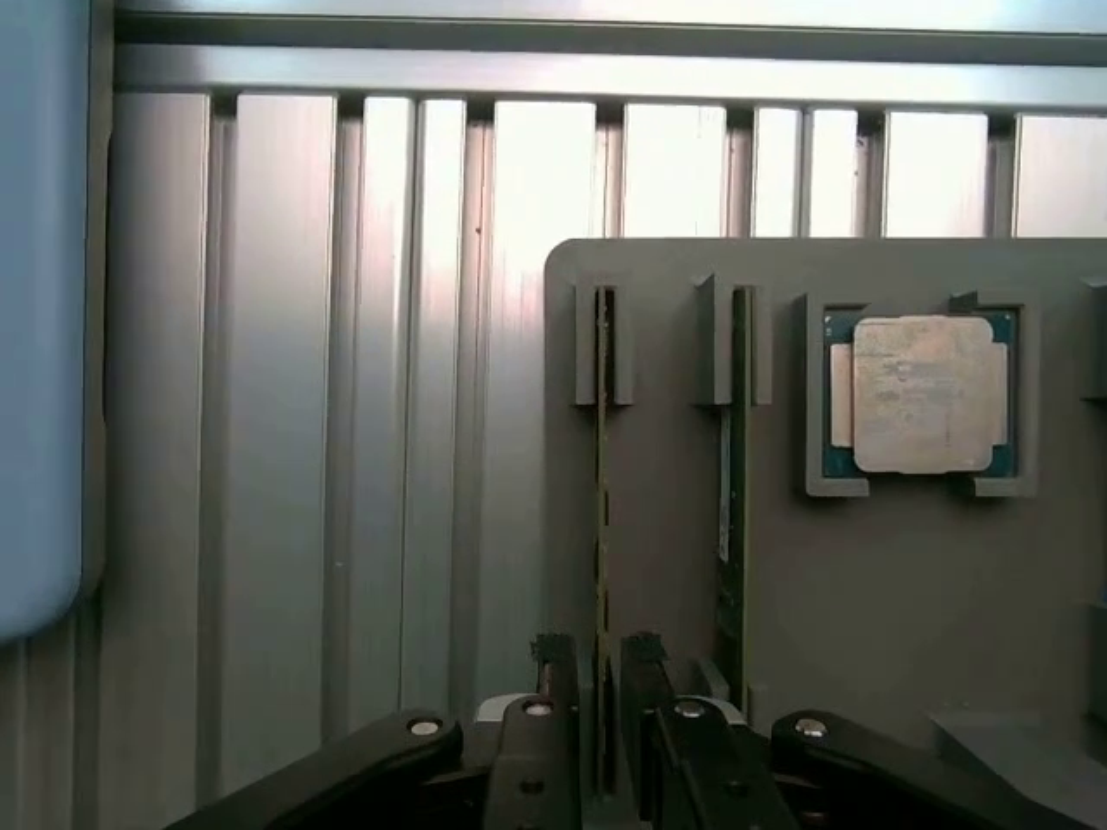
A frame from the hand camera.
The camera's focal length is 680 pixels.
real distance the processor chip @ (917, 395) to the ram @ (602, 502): 9.2 centimetres
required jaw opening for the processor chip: 4.2 centimetres
